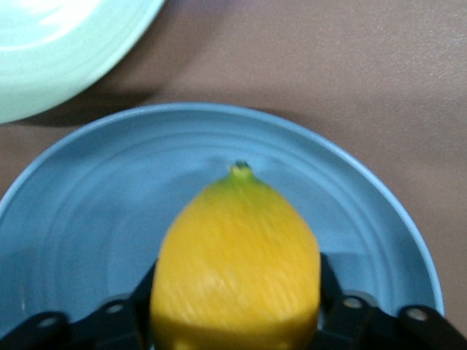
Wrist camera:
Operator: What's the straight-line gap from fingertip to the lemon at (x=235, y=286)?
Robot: 7.3 cm
